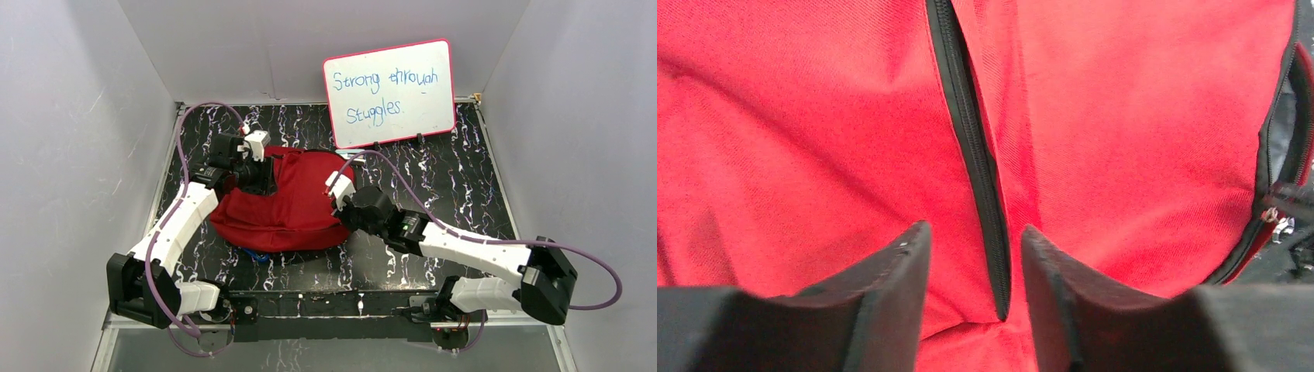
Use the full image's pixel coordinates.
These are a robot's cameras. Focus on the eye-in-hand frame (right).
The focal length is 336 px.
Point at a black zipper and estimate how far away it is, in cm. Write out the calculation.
Position in the image: (971, 155)
Edge pixels: (964, 160), (991, 154)
Apparent span = √((991 - 964)² + (160 - 154)²) = 28 px
True span ≈ 1.6 cm
Depth = focal length × true span / apparent span = 336 × 1.6 / 28 = 19.2 cm
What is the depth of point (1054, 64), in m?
0.201
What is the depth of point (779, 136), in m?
0.186
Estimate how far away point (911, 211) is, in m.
0.209
